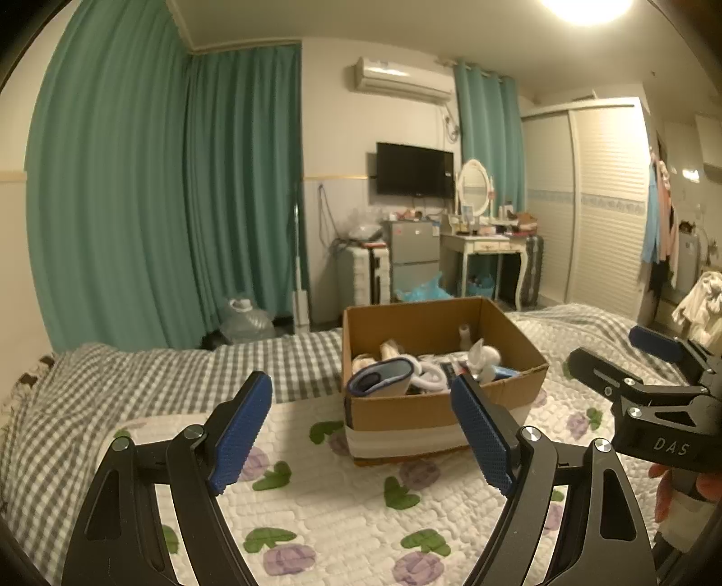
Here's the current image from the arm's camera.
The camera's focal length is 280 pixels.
Looking at the surface at <222, 170> and the dark blue cuff at <381, 377>, the one further back is the surface at <222, 170>.
From the look of it, the grey checked blanket at <136, 379> is 0.368 meters from the camera.
The range from the camera to the open cardboard box at <406, 413> is 0.234 meters.
The surface at <578, 208> sits 1.844 meters from the camera.
From the camera's viewpoint, the closer of the surface at <159, 492> and the surface at <342, 119> is the surface at <159, 492>.
From where the picture was taken, the surface at <272, 116> is about 1.731 meters away.
For the surface at <381, 408> versus the surface at <273, 367>, closer to the camera is the surface at <381, 408>.
